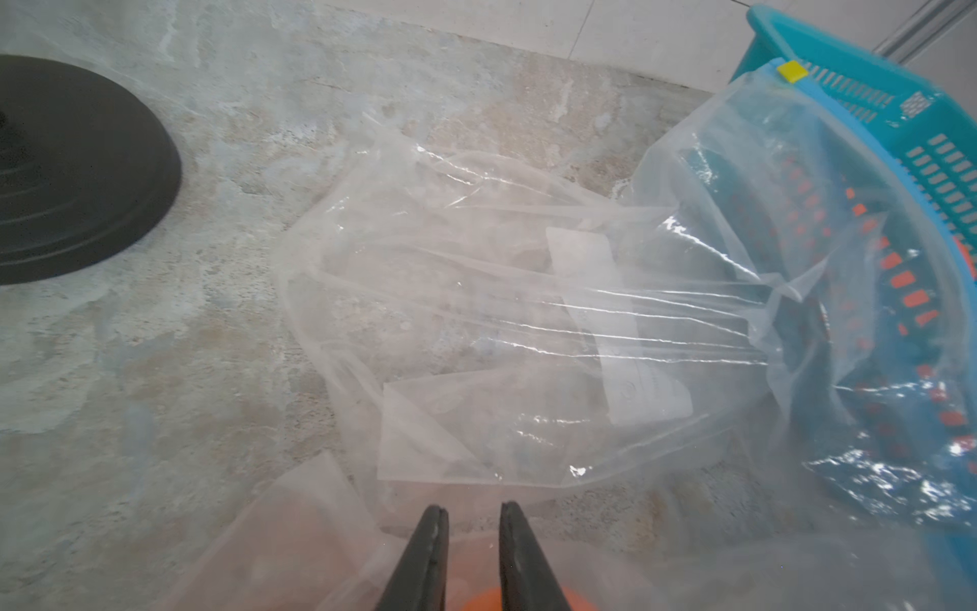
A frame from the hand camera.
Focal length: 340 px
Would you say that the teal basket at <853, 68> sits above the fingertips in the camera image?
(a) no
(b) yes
b
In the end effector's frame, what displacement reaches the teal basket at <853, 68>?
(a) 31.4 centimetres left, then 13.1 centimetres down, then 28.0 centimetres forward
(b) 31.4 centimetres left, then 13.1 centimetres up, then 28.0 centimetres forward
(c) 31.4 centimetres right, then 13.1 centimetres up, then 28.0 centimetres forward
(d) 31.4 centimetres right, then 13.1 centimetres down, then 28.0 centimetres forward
c
